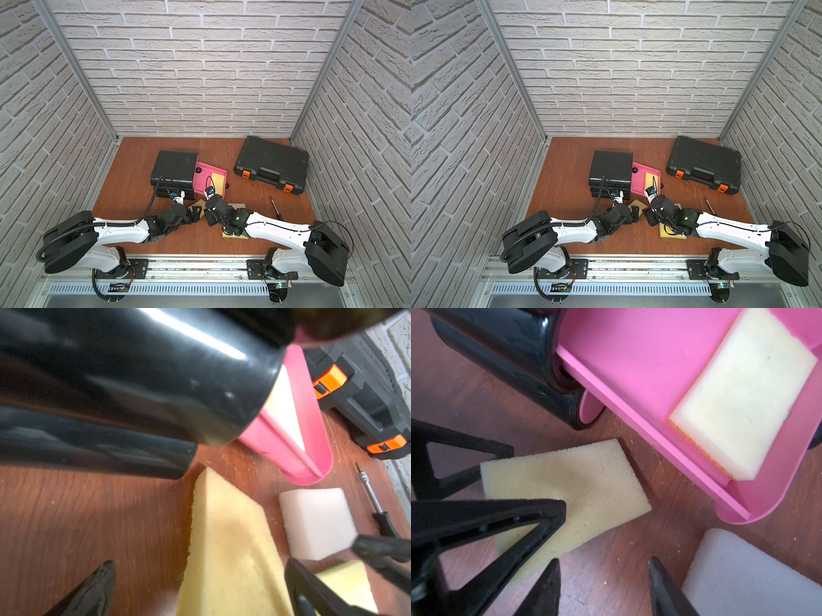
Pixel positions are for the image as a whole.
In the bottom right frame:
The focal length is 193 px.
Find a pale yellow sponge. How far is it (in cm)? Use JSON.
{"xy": [748, 389], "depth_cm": 14.3}
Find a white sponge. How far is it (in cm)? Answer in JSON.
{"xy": [757, 577], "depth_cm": 14.0}
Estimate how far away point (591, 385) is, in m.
0.117
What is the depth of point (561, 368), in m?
0.124
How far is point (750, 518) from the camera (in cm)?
12.0
